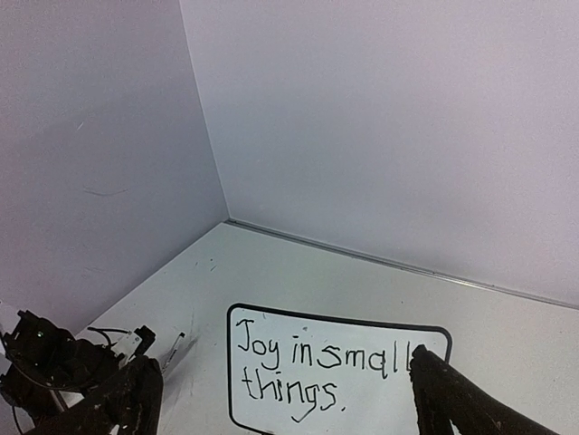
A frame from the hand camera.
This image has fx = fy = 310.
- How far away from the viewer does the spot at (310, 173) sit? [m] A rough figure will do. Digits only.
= 0.78
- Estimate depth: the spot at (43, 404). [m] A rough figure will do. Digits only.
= 0.43
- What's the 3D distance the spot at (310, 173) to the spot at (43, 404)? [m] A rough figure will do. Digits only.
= 0.83
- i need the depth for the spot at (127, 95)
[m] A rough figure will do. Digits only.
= 0.70
